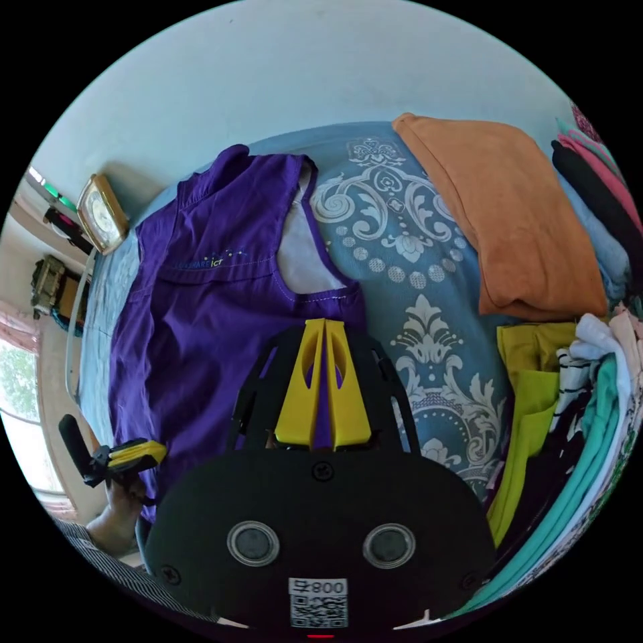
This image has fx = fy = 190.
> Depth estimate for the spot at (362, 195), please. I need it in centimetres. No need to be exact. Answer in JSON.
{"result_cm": 25}
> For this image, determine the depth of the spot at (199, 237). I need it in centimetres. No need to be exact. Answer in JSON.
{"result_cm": 27}
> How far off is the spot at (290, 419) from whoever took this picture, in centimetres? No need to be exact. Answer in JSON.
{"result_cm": 6}
